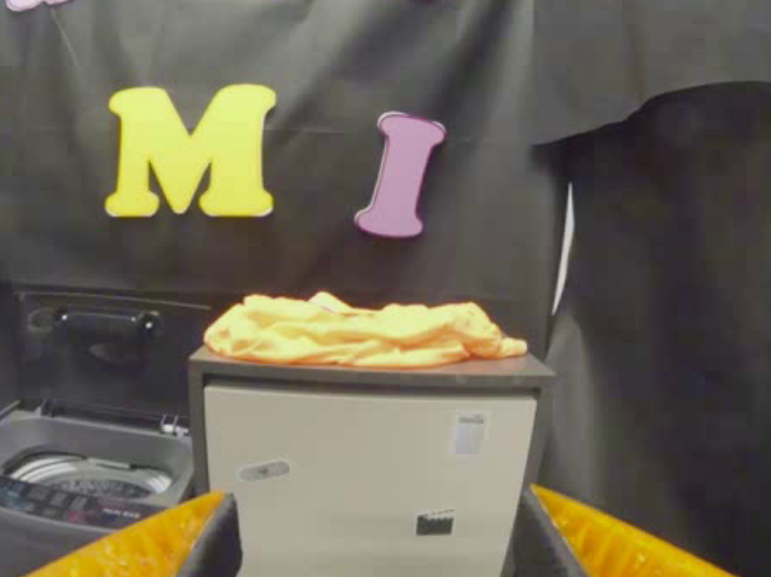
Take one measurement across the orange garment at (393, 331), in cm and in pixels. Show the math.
True span ≈ 33.9 cm
Endpoints: (212, 324), (508, 336)
Span in the image = √((508 - 212)² + (336 - 324)²) = 296 px
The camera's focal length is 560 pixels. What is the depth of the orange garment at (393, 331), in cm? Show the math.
Distance from the camera = focal length × true span / span in the image = 560 × 33.9 / 296 = 64.1 cm
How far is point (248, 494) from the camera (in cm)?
56.9
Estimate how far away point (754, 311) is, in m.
0.616
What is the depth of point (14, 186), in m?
1.023
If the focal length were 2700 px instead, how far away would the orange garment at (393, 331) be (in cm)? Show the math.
Distance from the camera = focal length × true span / span in the image = 2700 × 33.9 / 296 = 309.2 cm
